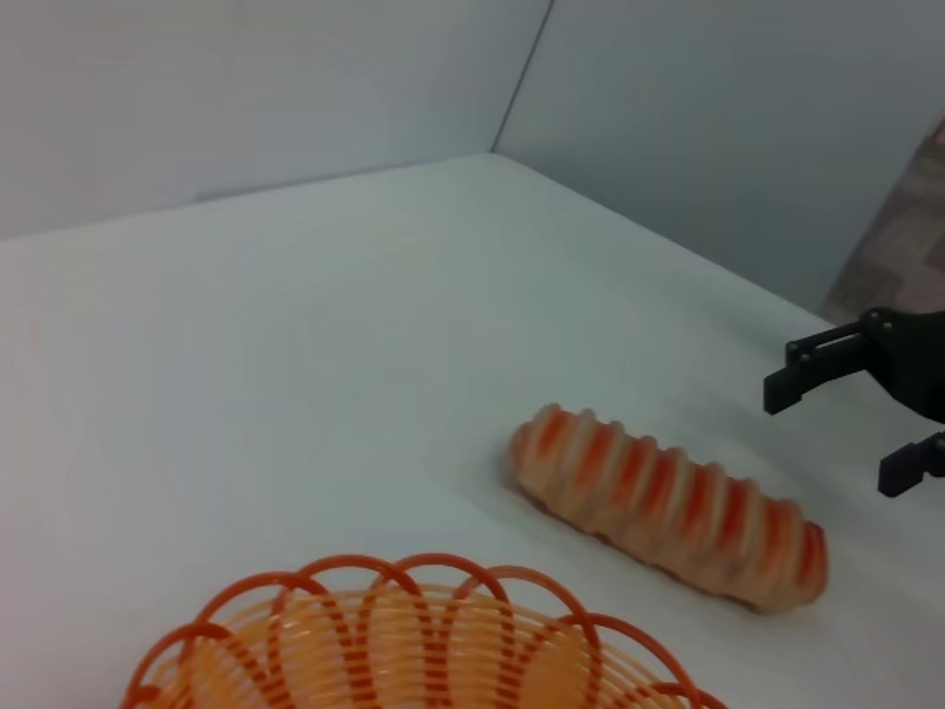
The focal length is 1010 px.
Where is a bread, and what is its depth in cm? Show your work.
Position in the image: (666, 504)
Opposite edges: (646, 564), (690, 460)
Size in the image = √((690 - 646)² + (564 - 460)²) = 113 px
Real size ≈ 5.2 cm
Depth = focal length × real size / size in the image = 1010 × 5.2 / 113 = 46.5 cm
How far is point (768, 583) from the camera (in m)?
0.430
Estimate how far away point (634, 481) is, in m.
0.439
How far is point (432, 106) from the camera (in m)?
0.780
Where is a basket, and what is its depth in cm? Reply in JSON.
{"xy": [434, 696], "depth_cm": 32.5}
